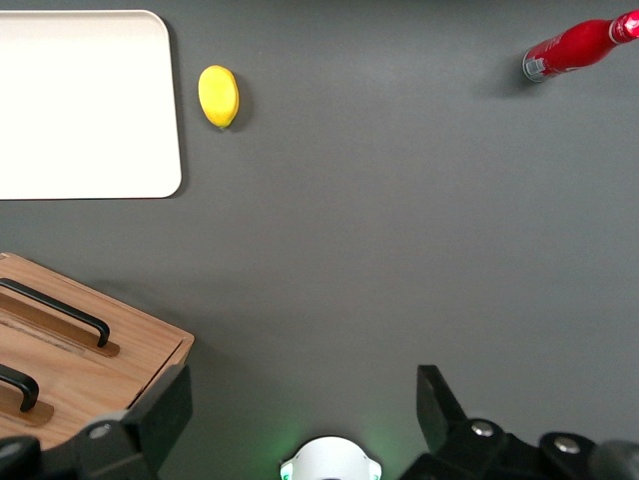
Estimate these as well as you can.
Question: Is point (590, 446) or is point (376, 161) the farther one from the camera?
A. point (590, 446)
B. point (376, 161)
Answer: B

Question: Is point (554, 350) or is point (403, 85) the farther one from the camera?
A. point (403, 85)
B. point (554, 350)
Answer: B

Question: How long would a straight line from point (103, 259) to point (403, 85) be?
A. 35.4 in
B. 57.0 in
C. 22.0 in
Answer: C

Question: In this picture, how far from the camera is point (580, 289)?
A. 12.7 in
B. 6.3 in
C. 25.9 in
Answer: C

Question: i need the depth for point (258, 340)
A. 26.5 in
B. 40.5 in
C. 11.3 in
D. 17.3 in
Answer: A

